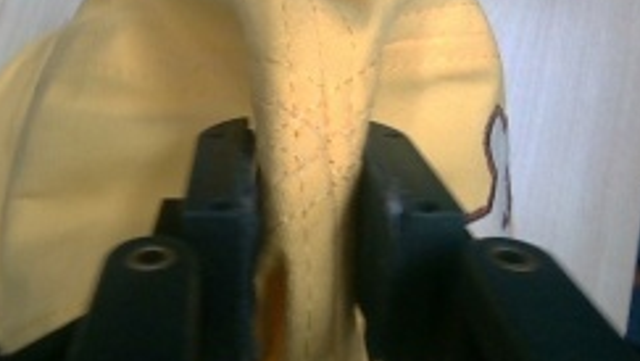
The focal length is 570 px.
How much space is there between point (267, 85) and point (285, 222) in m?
0.022

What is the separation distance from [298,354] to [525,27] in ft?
1.263

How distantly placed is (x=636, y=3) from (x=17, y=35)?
44.2 cm

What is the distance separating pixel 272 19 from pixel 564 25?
15.18 inches

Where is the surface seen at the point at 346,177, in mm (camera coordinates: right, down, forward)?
(4, -1, 94)

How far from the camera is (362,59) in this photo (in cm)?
10.0

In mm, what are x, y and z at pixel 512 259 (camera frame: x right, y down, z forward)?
(24, 10, 78)

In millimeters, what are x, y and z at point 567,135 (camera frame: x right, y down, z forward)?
(167, -31, 413)

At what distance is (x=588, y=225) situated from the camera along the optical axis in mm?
407

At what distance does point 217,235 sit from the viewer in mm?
79

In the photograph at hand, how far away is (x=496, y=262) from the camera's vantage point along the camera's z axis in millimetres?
76

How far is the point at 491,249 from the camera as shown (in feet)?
0.257

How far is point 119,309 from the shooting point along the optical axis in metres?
0.062

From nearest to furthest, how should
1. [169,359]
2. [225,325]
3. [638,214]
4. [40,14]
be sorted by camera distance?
[169,359]
[225,325]
[40,14]
[638,214]

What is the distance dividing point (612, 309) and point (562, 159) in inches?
3.99

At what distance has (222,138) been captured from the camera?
0.344 feet

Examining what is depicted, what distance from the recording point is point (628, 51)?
0.427 m

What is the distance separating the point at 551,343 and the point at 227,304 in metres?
0.041

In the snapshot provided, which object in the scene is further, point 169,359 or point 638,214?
point 638,214

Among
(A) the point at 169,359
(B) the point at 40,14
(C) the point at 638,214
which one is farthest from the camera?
(C) the point at 638,214

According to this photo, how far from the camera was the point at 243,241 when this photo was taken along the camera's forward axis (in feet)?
0.261

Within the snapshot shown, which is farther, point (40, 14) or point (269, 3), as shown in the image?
point (40, 14)

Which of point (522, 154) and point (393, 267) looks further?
point (522, 154)
